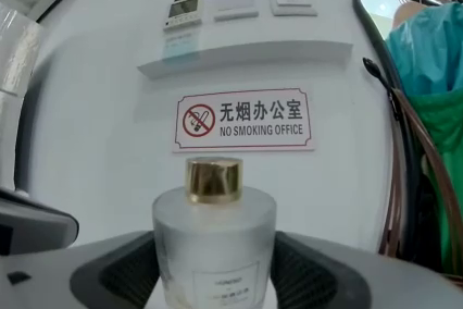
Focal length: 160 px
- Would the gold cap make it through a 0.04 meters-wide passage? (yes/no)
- yes
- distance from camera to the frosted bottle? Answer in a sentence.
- Looking through the camera, the frosted bottle is about 0.05 meters away.
